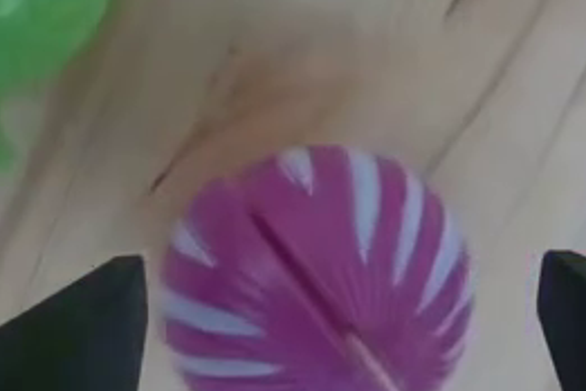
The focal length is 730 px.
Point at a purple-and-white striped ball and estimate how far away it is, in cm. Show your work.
Position in the image: (315, 261)
Opposite edges: (175, 356), (460, 232)
Size in pixels = √((460 − 175)² + (356 − 232)²) = 311 px
Physical size ≈ 5.1 cm
Distance = focal length × physical size / size in pixels = 730 × 5.1 / 311 = 12.0 cm
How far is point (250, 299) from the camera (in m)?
0.111
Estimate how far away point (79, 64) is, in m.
0.135
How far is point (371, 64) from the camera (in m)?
0.148
